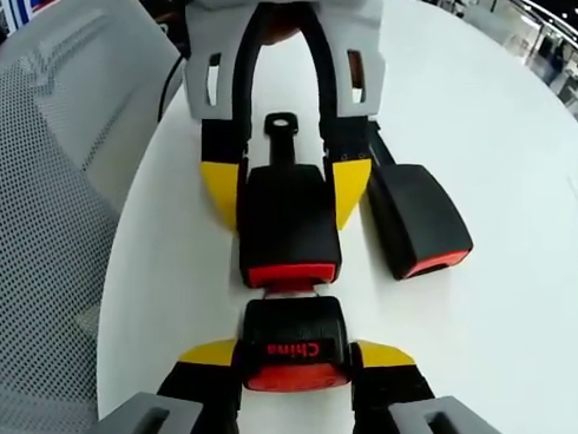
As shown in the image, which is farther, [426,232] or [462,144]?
[462,144]

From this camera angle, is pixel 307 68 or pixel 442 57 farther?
pixel 442 57

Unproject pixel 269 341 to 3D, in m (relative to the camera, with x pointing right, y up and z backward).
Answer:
(-0.009, -0.055, -0.102)

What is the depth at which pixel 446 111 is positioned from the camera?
242 mm

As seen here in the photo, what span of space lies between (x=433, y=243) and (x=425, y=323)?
0.052 metres

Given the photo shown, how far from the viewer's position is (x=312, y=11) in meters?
0.089

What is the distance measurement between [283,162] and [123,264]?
0.457 feet

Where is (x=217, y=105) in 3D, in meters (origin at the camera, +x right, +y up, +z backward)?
(-0.036, 0.057, -0.116)

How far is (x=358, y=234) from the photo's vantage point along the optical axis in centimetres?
16.0

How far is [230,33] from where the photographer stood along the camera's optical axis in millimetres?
94

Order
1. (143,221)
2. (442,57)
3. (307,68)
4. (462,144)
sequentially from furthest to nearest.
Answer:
1. (442,57)
2. (307,68)
3. (462,144)
4. (143,221)

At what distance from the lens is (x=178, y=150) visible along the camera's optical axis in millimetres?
201

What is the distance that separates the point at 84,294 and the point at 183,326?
0.337ft

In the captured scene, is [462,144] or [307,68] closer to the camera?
[462,144]

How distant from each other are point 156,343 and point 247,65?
6.51 inches

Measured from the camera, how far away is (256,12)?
90 mm

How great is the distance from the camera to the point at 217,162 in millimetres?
131

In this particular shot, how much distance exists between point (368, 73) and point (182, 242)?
153mm

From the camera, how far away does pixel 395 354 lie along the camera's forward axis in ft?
0.268

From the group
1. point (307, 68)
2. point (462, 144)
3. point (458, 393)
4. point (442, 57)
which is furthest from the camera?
point (442, 57)

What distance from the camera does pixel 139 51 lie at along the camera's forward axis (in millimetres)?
211

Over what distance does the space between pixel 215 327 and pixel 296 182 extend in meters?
0.098

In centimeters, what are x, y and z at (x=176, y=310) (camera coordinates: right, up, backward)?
(-6.9, -5.7, -13.4)
